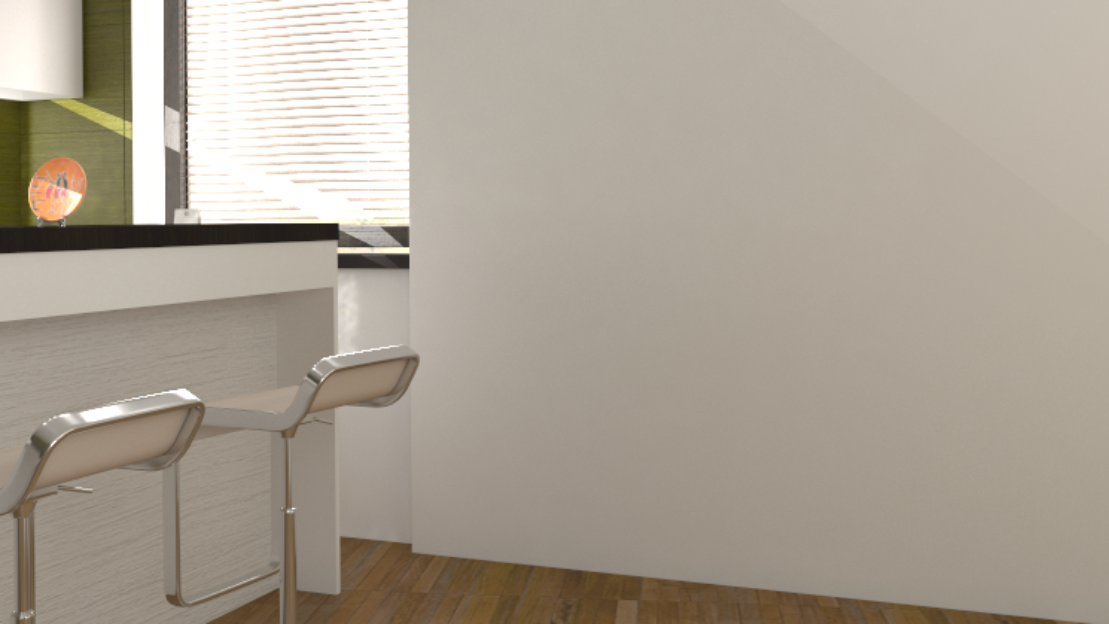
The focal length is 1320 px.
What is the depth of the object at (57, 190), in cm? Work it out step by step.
Endpoints: (62, 157), (62, 224)
Actual size ≈ 18.5 cm
Size in pixels = 224 - 157 = 67 px
Distance = focal length * actual size / size in pixels = 1320 * 18.5 / 67 = 364.5 cm
